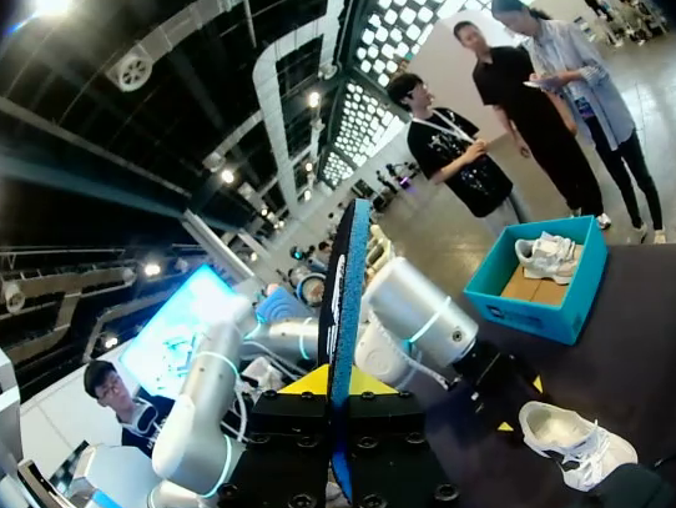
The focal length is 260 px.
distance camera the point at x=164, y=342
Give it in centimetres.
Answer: 147 cm
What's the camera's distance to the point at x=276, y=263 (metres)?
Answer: 7.02 m
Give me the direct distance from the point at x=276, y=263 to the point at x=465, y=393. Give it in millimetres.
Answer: 6755 mm
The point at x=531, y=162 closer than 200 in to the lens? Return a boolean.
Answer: true
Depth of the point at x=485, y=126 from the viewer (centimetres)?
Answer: 451 cm
